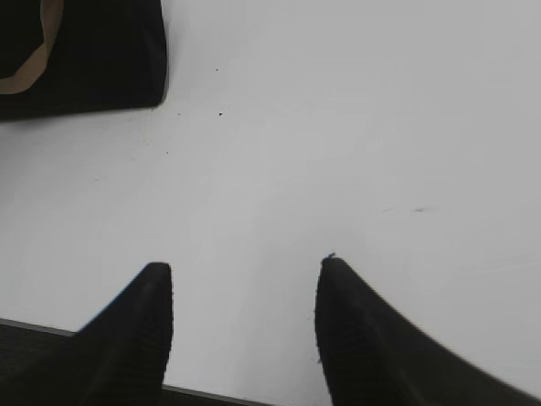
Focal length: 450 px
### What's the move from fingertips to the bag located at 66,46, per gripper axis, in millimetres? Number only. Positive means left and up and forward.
(149, 35, 316)

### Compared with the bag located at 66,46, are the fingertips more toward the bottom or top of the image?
bottom

